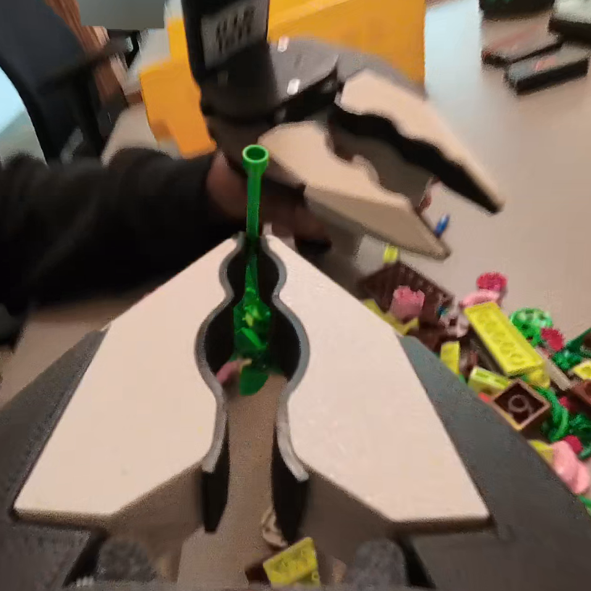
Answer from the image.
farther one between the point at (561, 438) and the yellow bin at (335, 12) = the yellow bin at (335, 12)
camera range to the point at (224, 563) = 20.4 cm
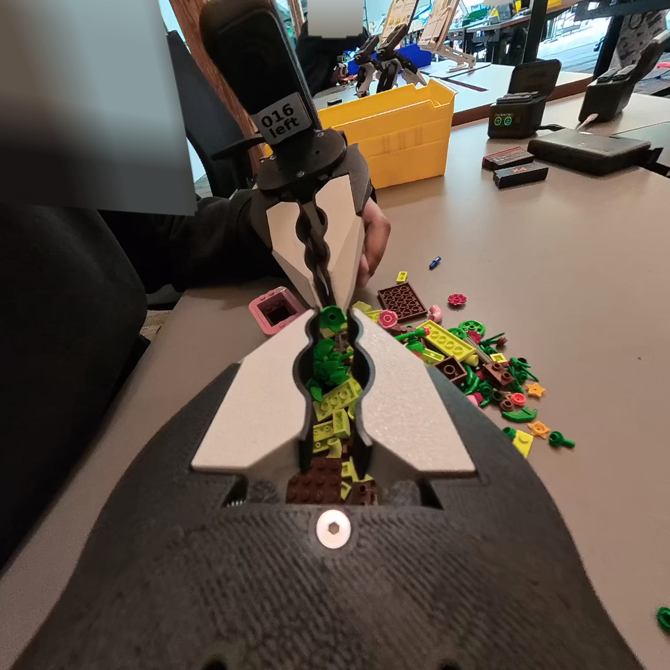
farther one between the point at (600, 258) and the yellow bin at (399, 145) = the yellow bin at (399, 145)
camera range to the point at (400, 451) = 6.7 cm
